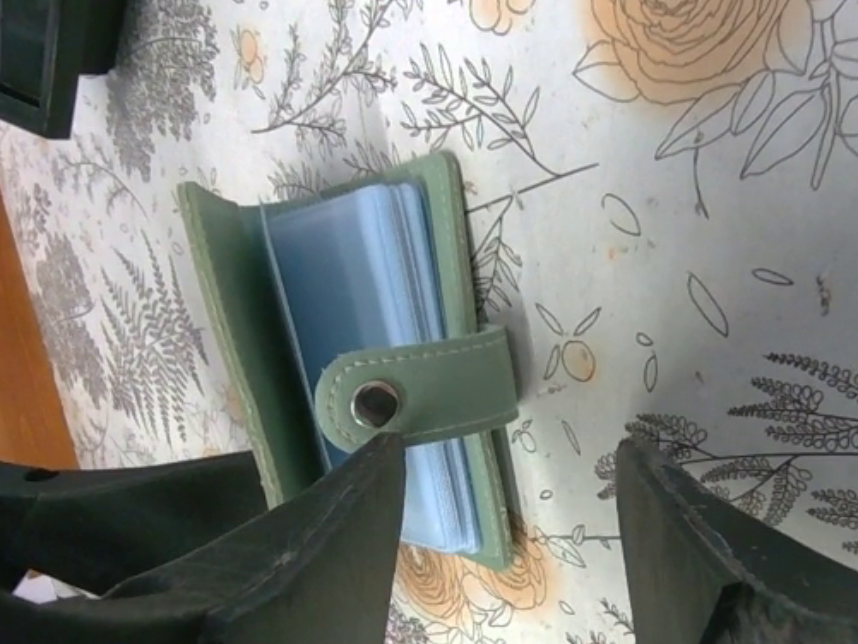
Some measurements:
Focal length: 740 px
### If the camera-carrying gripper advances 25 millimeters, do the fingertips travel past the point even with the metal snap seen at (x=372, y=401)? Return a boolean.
true

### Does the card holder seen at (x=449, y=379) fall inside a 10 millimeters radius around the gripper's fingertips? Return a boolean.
false

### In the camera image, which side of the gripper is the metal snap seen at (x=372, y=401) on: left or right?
left

